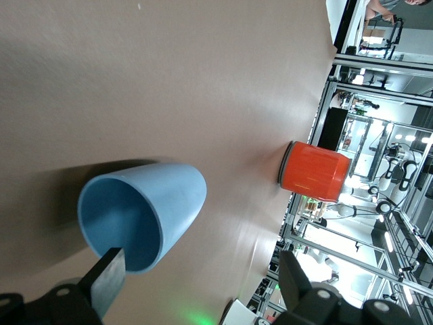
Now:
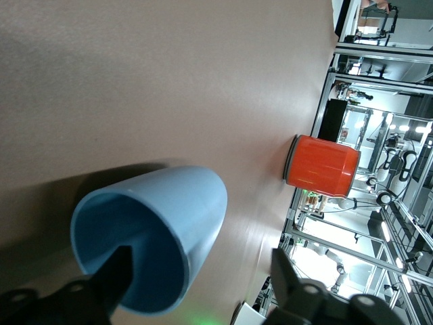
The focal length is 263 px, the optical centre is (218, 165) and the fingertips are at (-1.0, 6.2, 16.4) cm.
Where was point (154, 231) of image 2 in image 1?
[142, 210]
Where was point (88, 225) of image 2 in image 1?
[92, 203]
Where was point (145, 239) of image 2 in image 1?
[135, 216]
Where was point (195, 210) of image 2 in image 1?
[174, 197]
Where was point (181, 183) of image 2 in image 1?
[165, 175]
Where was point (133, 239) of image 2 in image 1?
[127, 216]
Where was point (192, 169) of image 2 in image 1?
[176, 165]
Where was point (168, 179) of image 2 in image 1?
[155, 171]
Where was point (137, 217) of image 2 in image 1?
[130, 198]
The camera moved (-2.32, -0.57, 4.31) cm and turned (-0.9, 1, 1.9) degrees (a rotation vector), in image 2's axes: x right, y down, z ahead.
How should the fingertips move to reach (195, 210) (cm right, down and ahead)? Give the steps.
Same point in image 1: (174, 197)
Lens distortion: small
Without the rotation = (174, 197) rotated by (0.9, -1, -1.9) degrees = (170, 194)
Shift in x = 170 - 195 = -25 px
Pixels from centre = 170 - 218 = -48 px
Depth = (focal length * move right - pixels from centre * move ahead) / shift = (263 * (-2.32) - (-48) * 4.31) / (-25) = (-610.16 - (-206.88)) / (-25) = -403.28 / (-25) = 16.1 cm
Right of the camera = (x - centre x) * depth / focal length = (195 - 218) * 16.1 / 263 = -1.4 cm
Down from the camera = (y - centre y) * depth / focal length = (210 - 165) * 16.1 / 263 = 2.8 cm
Offset = (right, down, depth) - fingertips = (-1.4, 2.8, 16.1) - (-1.0, 6.2, 16.4) = (-0.4, -3.4, -0.3) cm
Would the fingertips close on that exact spot? no
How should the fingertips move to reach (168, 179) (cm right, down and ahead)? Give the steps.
Same point in image 1: (155, 171)
Lens distortion: small
Without the rotation = (155, 171) rotated by (0.9, -1, -1.9) degrees = (150, 169)
Shift in x = 150 - 168 = -18 px
Pixels from centre = 150 - 218 = -68 px
Depth = (focal length * move right - pixels from centre * move ahead) / shift = (263 * (-2.32) - (-68) * 4.31) / (-18) = (-610.16 - (-293.08)) / (-18) = -317.08 / (-18) = 17.6 cm
Right of the camera = (x - centre x) * depth / focal length = (168 - 218) * 17.6 / 263 = -3.3 cm
Down from the camera = (y - centre y) * depth / focal length = (179 - 165) * 17.6 / 263 = 0.9 cm
Offset = (right, down, depth) - fingertips = (-3.3, 0.9, 17.6) - (-1.0, 6.2, 16.4) = (-2.3, -5.3, 1.2) cm
Would the fingertips close on that exact spot? no
